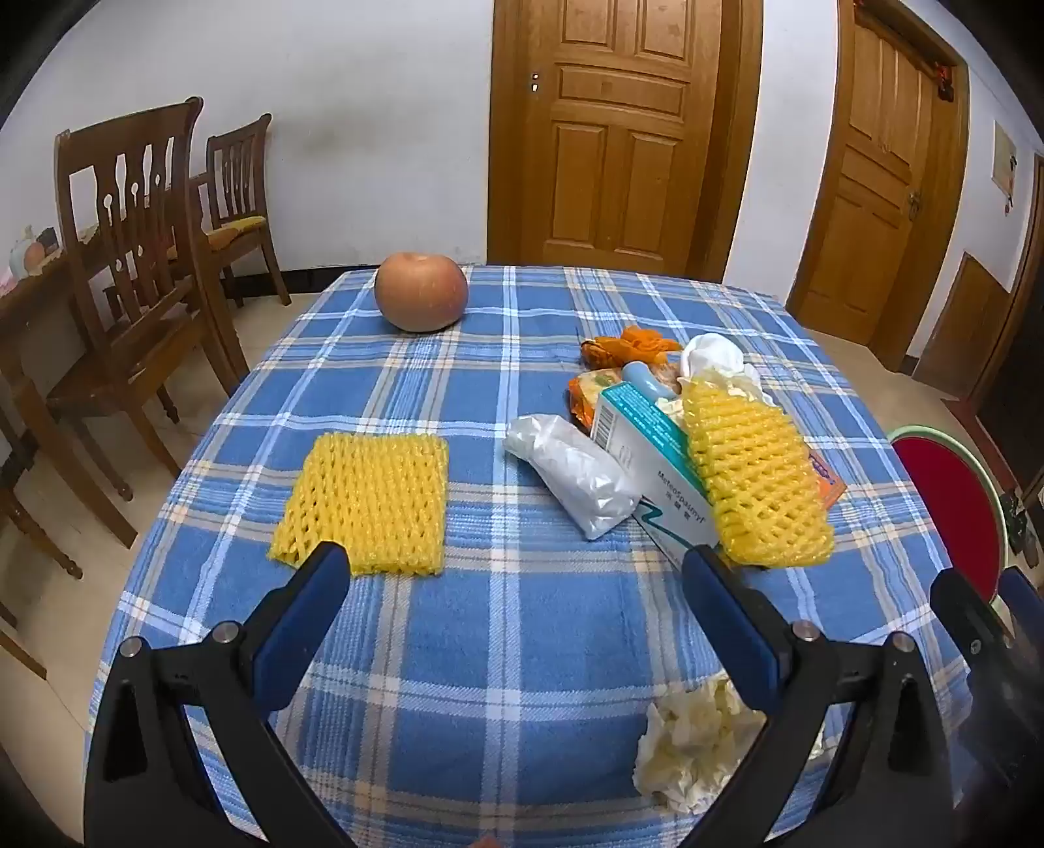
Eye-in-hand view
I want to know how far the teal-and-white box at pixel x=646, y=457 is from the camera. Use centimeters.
About 17.1 centimeters.

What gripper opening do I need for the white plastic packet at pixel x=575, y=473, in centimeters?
3.1 centimeters, roughly.

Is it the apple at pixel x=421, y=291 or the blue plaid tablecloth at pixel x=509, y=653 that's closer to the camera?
the blue plaid tablecloth

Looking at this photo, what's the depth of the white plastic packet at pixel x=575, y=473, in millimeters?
The depth is 178 millimeters.

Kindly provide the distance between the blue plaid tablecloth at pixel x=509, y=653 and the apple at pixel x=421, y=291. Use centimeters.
Looks like 25.1 centimeters.

